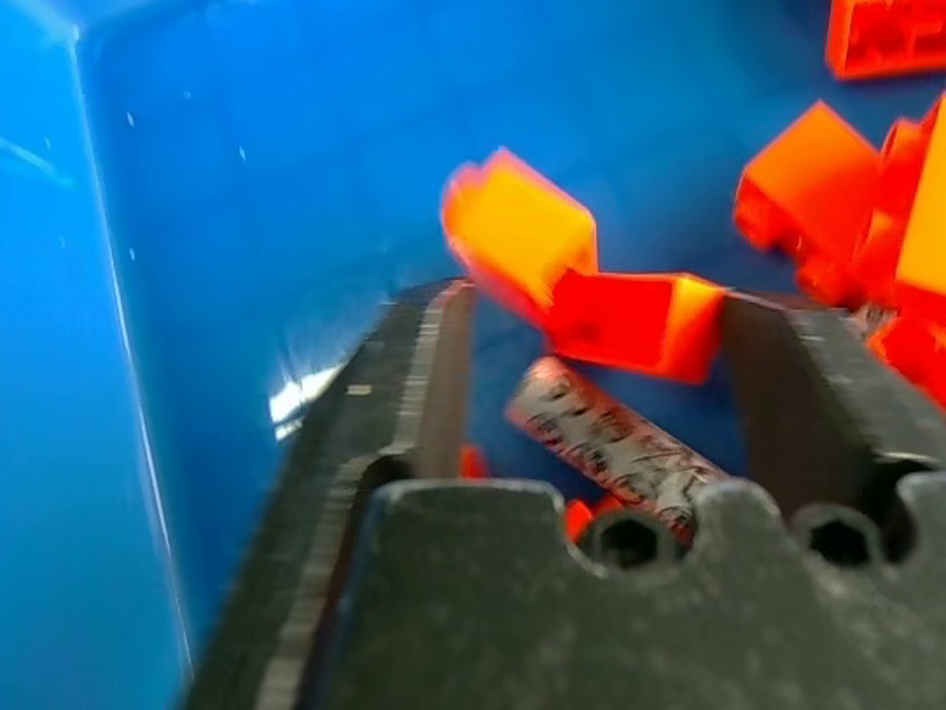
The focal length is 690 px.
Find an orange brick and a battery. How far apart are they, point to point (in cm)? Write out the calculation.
Orange brick: at (632, 322), depth ≈ 10.5 cm
Battery: at (605, 438), depth ≈ 11.2 cm
Gap across the image ≈ 2.0 cm
Depth gap = 11.2 - 10.5 = 0.7 cm
Distance = sqrt(gap across the image^2 + depth gap^2) = sqrt(2.0^2 + 0.7^2) = 2.1 cm
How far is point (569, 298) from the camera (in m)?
0.11
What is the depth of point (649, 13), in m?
0.14
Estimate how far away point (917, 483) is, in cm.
6.0
